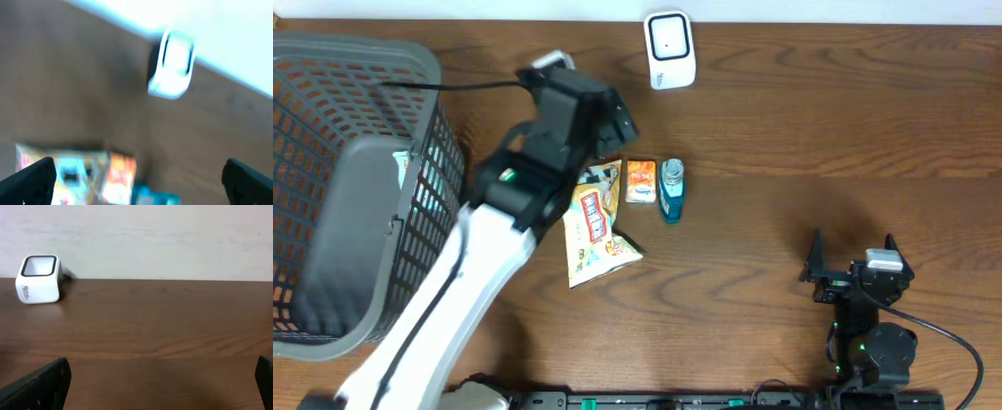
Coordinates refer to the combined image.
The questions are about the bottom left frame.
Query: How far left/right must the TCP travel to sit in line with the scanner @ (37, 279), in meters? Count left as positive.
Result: 0.284
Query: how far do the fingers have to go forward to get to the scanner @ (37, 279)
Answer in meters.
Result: 0.336
